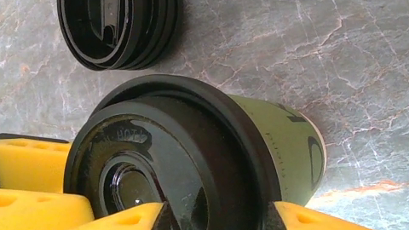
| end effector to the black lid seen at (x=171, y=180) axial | 0.6 inches |
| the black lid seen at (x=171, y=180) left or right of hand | left |
